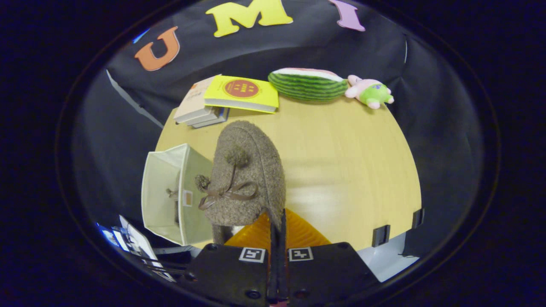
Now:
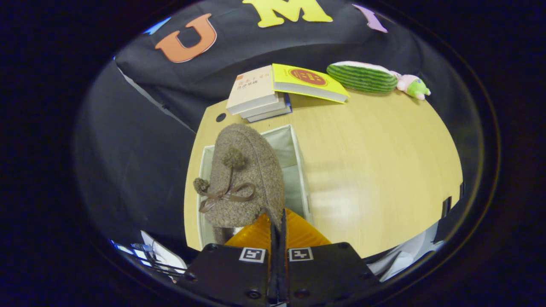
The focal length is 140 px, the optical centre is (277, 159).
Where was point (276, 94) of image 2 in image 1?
[207, 107]
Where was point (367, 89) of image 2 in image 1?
[302, 97]
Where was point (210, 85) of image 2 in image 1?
[175, 91]
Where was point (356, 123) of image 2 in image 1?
[276, 133]
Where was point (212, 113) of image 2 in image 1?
[174, 116]
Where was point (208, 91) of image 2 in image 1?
[174, 96]
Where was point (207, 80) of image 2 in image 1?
[173, 86]
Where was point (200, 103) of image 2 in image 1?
[168, 105]
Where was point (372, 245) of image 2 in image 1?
hidden
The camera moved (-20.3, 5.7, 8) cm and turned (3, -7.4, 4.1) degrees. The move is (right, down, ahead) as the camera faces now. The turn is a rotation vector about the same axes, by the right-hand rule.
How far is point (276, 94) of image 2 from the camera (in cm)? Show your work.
Same point in image 1: (207, 107)
Lens distortion: too large to triangulate
Estimated depth ≈ 38.4 cm
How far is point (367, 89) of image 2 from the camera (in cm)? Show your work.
Same point in image 1: (302, 97)
Lens distortion: too large to triangulate
Estimated depth ≈ 38.0 cm
